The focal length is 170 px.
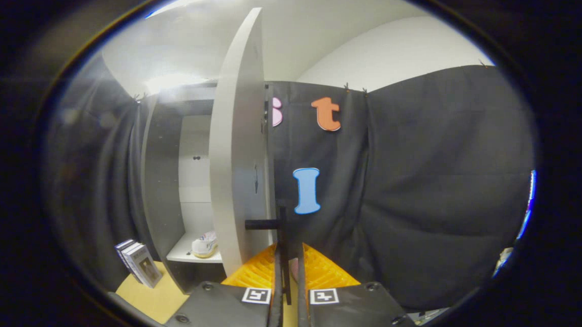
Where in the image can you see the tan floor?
[155,298]

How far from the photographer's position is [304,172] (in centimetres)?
28.2

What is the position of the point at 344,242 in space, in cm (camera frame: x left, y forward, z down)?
(-10.9, 29.1, 18.4)

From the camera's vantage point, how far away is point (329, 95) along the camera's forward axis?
297 millimetres

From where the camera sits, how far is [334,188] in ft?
0.931

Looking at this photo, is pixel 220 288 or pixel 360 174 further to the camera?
pixel 360 174

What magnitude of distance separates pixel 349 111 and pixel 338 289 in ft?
1.064

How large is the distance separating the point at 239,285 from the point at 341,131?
0.297 m

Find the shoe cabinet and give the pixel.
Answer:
(162,181)

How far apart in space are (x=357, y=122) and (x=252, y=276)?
32.3 cm

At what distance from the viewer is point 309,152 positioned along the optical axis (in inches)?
11.27

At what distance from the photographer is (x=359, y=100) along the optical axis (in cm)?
31.3

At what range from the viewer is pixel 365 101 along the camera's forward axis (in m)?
0.316

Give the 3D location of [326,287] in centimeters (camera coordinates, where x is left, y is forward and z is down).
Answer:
(-1.8, 6.4, 7.6)

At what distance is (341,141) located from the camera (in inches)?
11.42

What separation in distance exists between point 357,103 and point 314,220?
0.281 meters

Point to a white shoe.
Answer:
[205, 243]

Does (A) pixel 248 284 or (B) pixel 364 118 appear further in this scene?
(B) pixel 364 118

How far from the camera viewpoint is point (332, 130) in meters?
0.291
